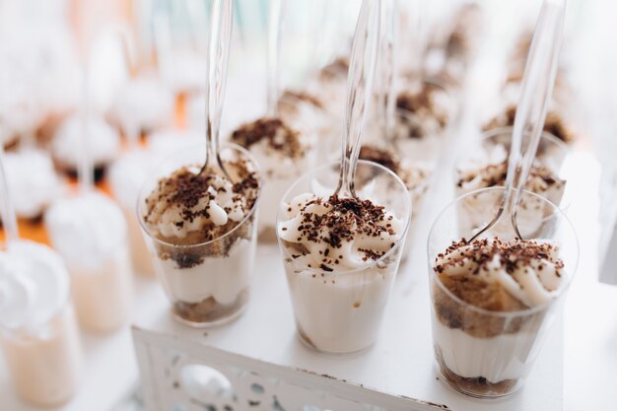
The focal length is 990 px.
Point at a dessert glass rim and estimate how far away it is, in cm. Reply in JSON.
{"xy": [504, 312], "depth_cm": 37.0}
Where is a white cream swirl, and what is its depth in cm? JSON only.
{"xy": [509, 267], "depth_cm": 37.6}
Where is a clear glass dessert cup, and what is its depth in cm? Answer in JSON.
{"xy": [485, 331], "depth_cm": 37.7}
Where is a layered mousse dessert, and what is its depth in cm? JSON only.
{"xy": [204, 239], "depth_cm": 41.8}
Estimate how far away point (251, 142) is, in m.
0.488
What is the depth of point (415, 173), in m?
0.468
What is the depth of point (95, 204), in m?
0.571
